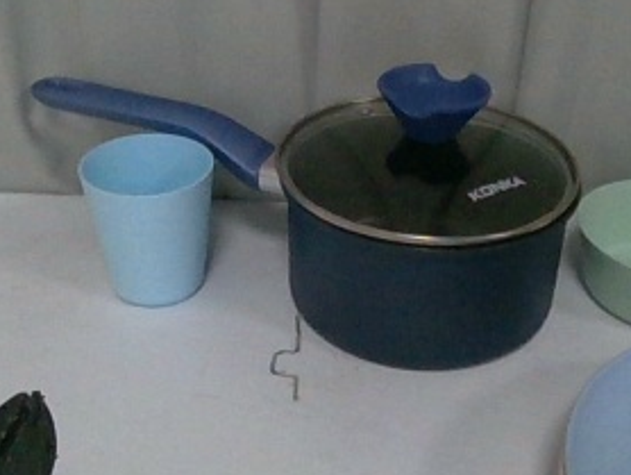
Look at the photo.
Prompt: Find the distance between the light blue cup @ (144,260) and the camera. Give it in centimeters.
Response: approx. 52.1 centimeters

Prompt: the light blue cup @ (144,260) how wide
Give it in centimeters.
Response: approx. 6.4 centimeters

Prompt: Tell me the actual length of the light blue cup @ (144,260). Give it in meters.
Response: approx. 0.103 meters

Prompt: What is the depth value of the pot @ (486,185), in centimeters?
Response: approx. 48.4 centimeters

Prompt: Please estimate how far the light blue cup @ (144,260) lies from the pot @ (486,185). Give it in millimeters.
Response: approx. 198 millimeters

